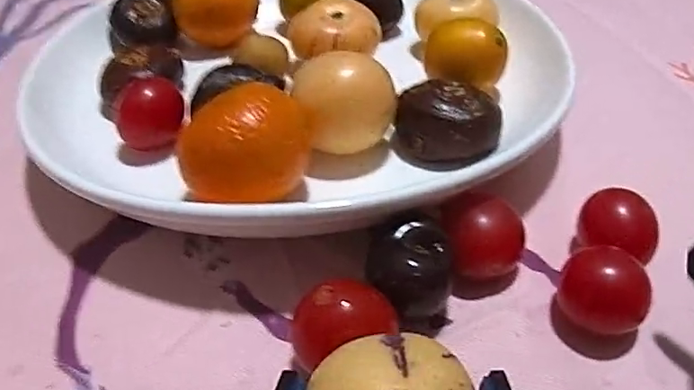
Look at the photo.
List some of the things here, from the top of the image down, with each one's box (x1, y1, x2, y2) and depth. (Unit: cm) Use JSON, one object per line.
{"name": "pale yellow round fruit", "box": [228, 31, 290, 77], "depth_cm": 23.1}
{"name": "dark brown fruit", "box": [99, 46, 184, 118], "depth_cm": 22.2}
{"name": "pale yellow round fruit", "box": [291, 51, 397, 155], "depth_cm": 19.2}
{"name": "dark brown fruit", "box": [191, 64, 286, 117], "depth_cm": 20.8}
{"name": "red cherry tomato", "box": [115, 77, 185, 152], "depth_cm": 19.8}
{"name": "dark brown fruit", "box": [393, 80, 503, 166], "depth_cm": 20.2}
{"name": "red cherry tomato", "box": [577, 188, 659, 264], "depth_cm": 17.8}
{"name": "red cherry tomato", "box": [440, 192, 526, 281], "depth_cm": 17.3}
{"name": "dark brown fruit", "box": [365, 212, 453, 322], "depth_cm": 16.0}
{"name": "red cherry tomato", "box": [556, 245, 652, 336], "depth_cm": 15.8}
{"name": "red cherry tomato", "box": [291, 279, 400, 370], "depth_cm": 14.2}

